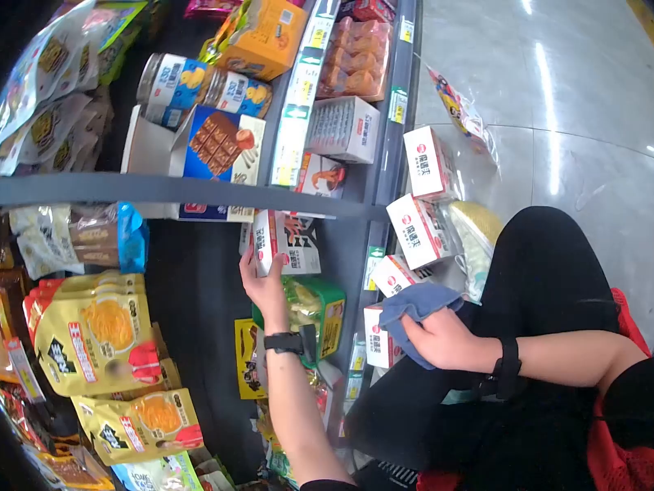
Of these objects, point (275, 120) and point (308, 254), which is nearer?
point (275, 120)

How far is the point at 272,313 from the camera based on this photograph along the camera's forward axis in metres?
0.430

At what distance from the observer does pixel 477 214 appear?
41.4cm

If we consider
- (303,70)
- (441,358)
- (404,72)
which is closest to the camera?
(441,358)

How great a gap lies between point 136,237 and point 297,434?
1.223ft

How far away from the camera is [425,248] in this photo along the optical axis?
431 millimetres

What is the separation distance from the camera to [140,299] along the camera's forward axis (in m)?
0.296

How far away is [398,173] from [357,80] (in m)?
0.245

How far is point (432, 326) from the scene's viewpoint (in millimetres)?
285

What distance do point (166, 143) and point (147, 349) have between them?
1.170ft

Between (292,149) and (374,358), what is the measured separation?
17.75 inches

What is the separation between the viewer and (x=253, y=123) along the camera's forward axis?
35.2 cm

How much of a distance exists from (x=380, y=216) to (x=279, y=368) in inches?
14.74

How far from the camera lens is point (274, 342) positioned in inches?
16.23

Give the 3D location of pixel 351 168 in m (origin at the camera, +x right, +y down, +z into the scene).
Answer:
(0.056, -0.185, 0.585)

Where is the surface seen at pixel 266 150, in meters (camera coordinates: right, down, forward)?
(-0.094, -0.144, 0.356)

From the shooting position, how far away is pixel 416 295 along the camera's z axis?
326 mm

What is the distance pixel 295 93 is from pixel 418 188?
0.279 m

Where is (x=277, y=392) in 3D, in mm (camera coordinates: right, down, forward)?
(-88, 245, 364)

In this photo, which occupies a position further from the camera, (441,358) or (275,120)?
(275,120)

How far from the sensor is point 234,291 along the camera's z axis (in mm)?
744

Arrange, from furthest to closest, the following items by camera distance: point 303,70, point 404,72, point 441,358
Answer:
point 404,72 → point 303,70 → point 441,358
